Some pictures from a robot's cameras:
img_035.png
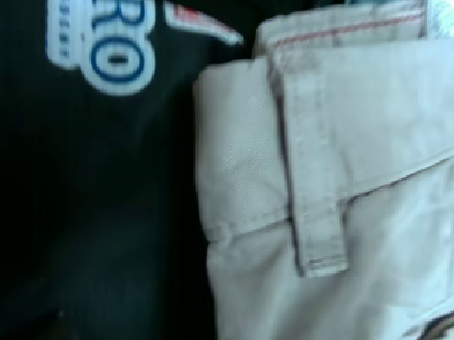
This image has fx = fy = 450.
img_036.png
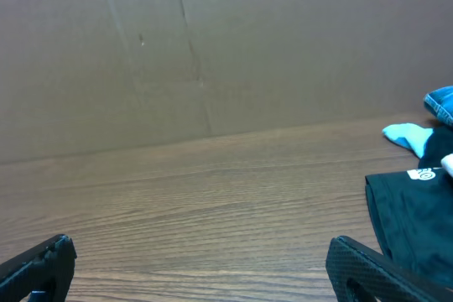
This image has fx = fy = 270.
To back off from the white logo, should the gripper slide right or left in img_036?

left

